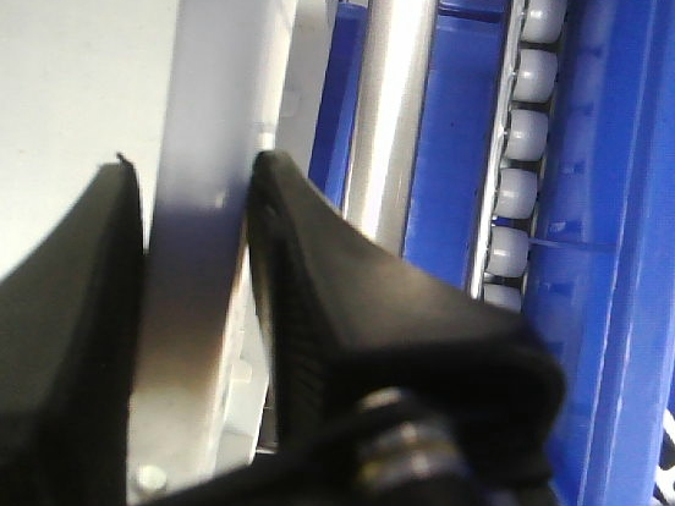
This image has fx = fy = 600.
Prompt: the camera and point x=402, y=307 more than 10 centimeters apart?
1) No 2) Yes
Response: 1)

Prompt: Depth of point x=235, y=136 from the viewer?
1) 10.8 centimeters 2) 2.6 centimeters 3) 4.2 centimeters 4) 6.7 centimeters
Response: 1)

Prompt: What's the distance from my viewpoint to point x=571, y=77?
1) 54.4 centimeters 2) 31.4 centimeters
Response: 2)

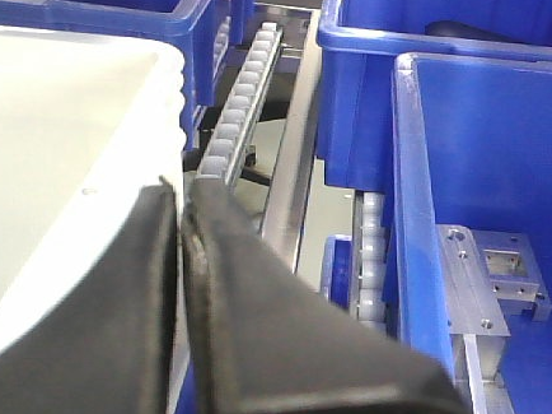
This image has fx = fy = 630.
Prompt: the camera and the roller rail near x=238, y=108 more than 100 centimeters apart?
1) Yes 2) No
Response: 2)

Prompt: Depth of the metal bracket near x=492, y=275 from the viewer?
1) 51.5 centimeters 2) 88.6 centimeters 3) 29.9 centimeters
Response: 1)

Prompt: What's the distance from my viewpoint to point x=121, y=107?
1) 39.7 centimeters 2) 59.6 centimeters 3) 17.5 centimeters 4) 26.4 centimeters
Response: 1)

